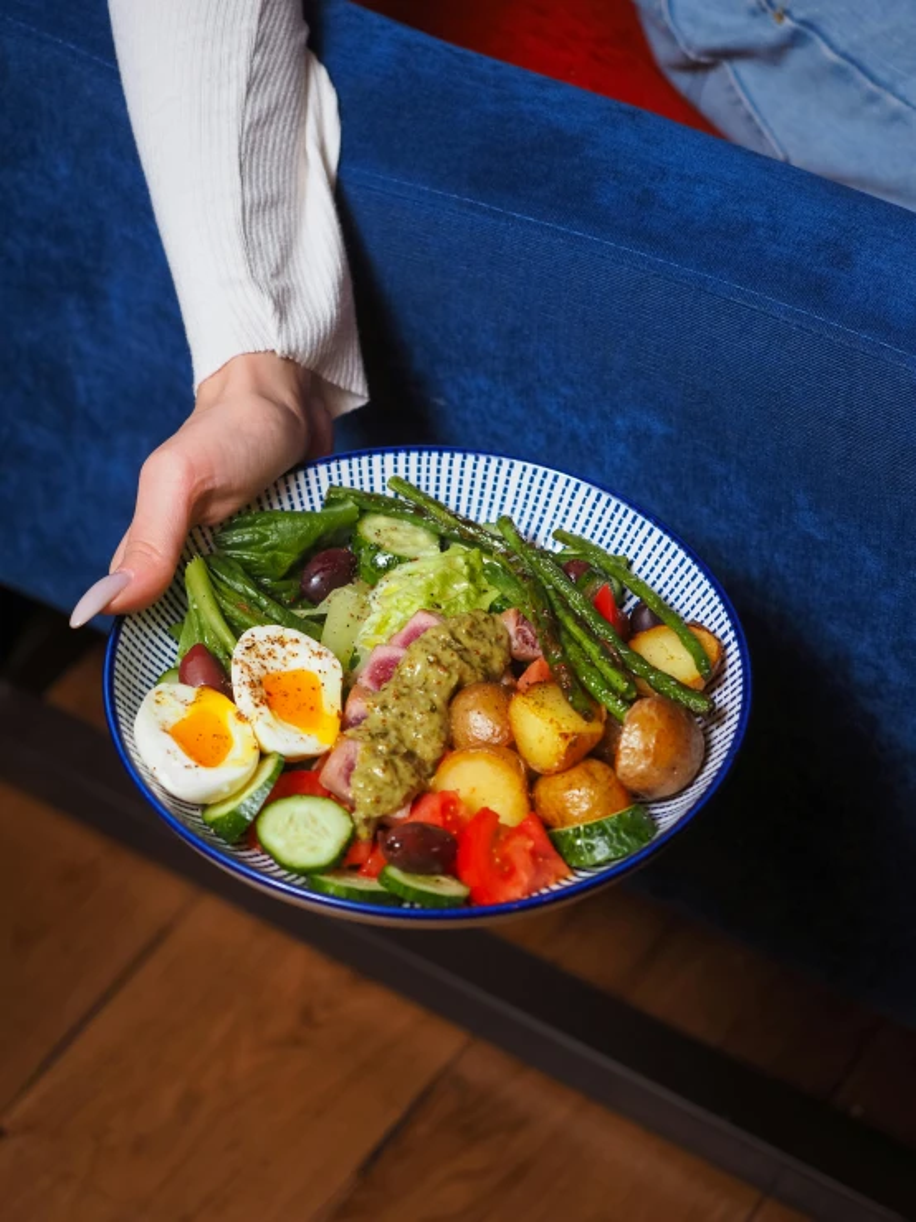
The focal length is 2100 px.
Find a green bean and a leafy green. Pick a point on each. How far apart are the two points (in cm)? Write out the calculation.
Green bean: pixel (544, 624), depth ≈ 80.0 cm
Leafy green: pixel (280, 536), depth ≈ 84.9 cm
Gap in the image plane ≈ 11.1 cm
Depth gap = 84.9 − 80.0 = 4.9 cm
Distance = √(gap in the image plane² + depth gap²) = √(11.1² + 4.9²) = 12.1 cm
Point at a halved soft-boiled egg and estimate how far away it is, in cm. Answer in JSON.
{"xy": [288, 690], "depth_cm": 78.5}
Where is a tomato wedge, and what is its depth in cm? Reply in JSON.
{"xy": [506, 859], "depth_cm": 74.7}
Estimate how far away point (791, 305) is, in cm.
83.4
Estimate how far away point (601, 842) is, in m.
0.747
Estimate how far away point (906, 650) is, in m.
0.889
